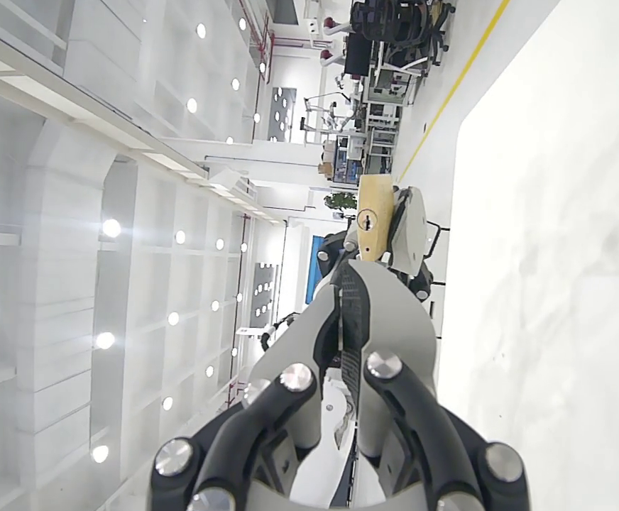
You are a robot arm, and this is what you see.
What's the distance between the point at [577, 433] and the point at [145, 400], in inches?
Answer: 217.1 in
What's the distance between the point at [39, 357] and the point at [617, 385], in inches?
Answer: 172.4 in
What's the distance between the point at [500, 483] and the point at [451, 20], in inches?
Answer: 185.9 in
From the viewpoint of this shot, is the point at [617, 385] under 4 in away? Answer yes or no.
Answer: no
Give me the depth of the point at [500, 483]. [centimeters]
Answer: 6.2 cm
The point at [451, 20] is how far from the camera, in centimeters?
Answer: 370.2 cm
